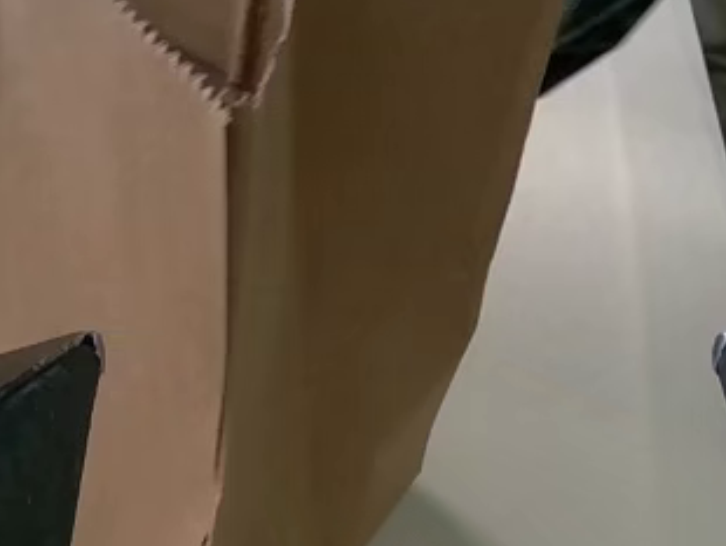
(1) I'd like the distance from the camera to point (436,226). (in cm) Answer in JSON.
Solution: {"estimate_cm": 17.1}
(2) I want to know how far point (668,125) is from the camera. (in cm) Answer in JSON.
Solution: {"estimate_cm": 43.7}
(3) Range to point (359,3) (cm)? Answer in JSON.
Solution: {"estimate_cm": 12.3}
(4) Is point (40,289) nearer the camera than point (200,235), or is it the reverse? Answer in JSON.
Solution: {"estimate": "point (200,235)"}
(5) For this image, determine the depth of point (642,420). (in cm) Answer in JSON.
Solution: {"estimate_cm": 29.0}
(6) Estimate the camera's range to point (329,198). (in cm) Answer in JSON.
Solution: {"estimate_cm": 13.8}
(7) Give me the direct distance from point (436,226) to point (40,289). (in cm) Answer in JSON.
Solution: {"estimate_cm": 7.0}
(8) Estimate, in the real 3D scene, the distance from point (200,235) to point (359,3). (in cm) Answer in JSON.
Solution: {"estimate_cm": 3.7}
